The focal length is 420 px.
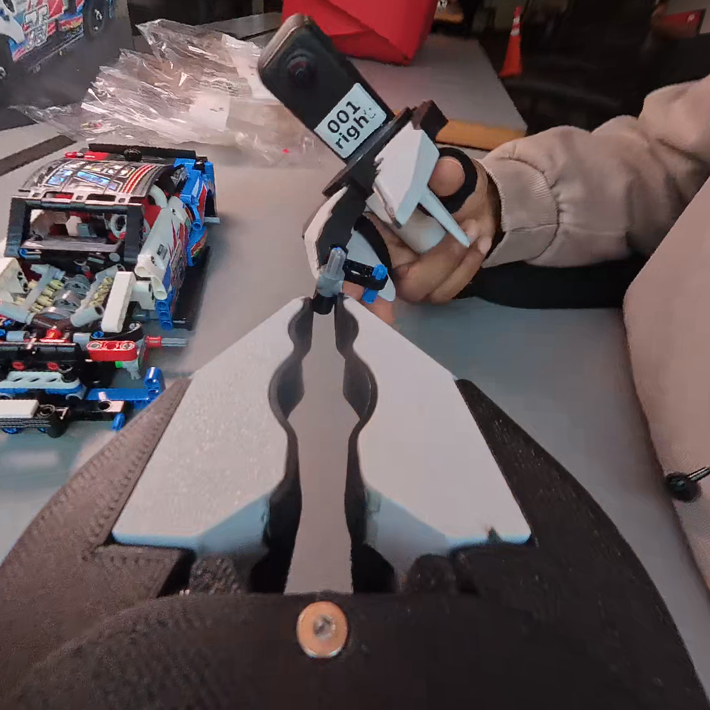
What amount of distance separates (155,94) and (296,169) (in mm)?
173

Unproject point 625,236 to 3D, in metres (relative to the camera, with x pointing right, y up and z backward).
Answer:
(0.204, 0.091, -0.335)

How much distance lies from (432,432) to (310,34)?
24.9 centimetres

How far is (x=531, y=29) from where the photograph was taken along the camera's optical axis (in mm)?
4368

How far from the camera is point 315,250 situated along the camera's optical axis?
179 millimetres

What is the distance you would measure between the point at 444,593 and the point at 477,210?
25.8cm

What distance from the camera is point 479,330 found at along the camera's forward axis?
0.310 meters

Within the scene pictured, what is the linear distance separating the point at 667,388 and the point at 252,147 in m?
0.461

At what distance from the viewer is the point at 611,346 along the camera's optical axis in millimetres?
318

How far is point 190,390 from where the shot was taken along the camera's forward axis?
0.090 meters

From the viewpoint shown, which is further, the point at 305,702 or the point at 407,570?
the point at 407,570

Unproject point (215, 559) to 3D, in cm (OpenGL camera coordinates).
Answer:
(-2.0, -2.9, -6.0)

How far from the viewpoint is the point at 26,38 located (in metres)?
0.444

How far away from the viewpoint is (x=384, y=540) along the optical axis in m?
0.073

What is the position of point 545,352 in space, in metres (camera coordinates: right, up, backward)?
(0.130, 0.002, -0.303)

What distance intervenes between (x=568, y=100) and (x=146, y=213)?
0.923m

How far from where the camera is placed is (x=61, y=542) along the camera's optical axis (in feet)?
0.199

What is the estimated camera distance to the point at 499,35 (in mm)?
4567

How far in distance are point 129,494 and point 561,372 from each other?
0.921 ft
